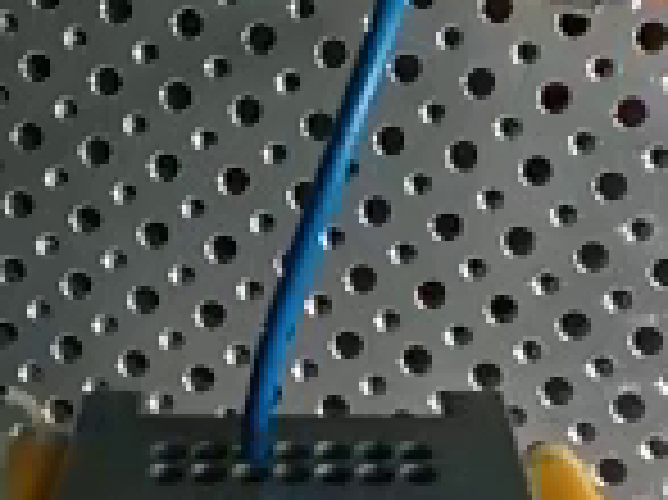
Could you estimate how far the spot at (452, 347) is from the camera? A rough figure will do. Write numbers in words.
three hundred eighty-five millimetres
Camera-to-spot at (461, 65) range? A rough figure will do. Write numbers in words.
three hundred sixty-four millimetres
So how far away from us is the spot at (34, 265) in this picture? A rough figure will do. Write numbers in words.
three hundred ninety-one millimetres
Looking at this photo, what's the depth of the spot at (288, 202)? A rough figure will do. Write numbers in words.
three hundred seventy-nine millimetres
Depth of the spot at (570, 343) from the viewer? A rough figure will do. Write numbers in words.
three hundred eighty-one millimetres
Could you estimate how far the spot at (161, 88) is from the camera? A rough figure will do. Write numbers in words.
three hundred seventy-four millimetres
how far is it the spot at (288, 202) to the spot at (34, 265)
A rough figure will do. Write numbers in words.
seventy-seven millimetres
camera to the spot at (606, 452) distance pls
A rough figure will do. Write numbers in words.
three hundred eighty-eight millimetres
